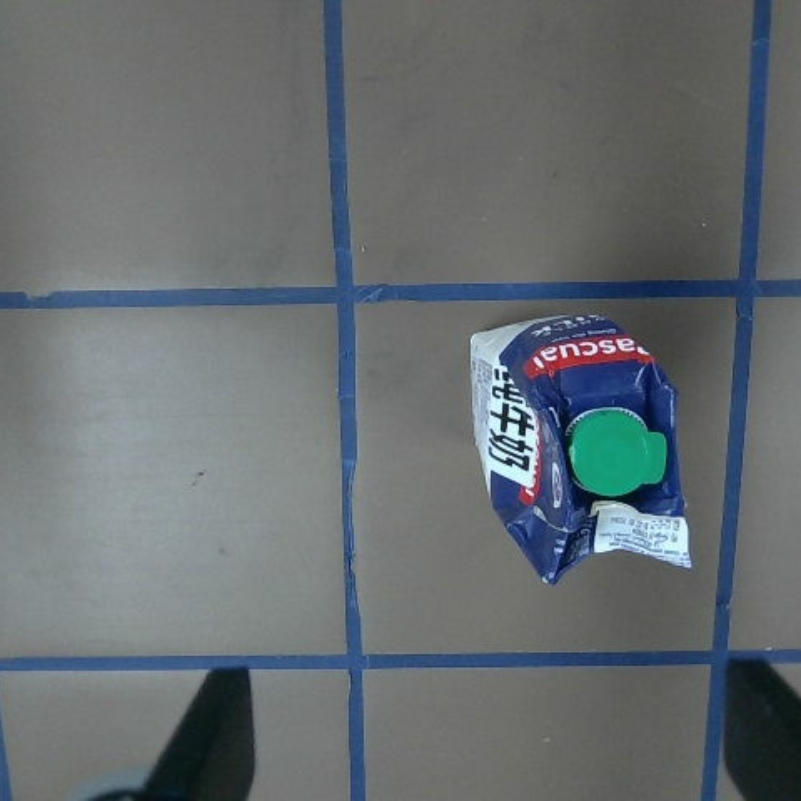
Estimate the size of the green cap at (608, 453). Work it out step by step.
Physical size ≈ 3.5 cm
Endpoints: (569, 453), (666, 453)
Size in pixels = 666 - 569 = 97 px
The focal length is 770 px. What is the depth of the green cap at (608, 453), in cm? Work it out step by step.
Distance from the camera = focal length · physical size / size in pixels = 770 · 3.5 / 97 = 27.8 cm
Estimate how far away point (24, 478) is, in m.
0.483
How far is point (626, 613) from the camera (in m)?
0.500
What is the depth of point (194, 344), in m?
0.465
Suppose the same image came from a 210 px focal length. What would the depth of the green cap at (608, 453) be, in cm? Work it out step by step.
Distance from the camera = focal length · physical size / size in pixels = 210 · 3.5 / 97 = 7.6 cm
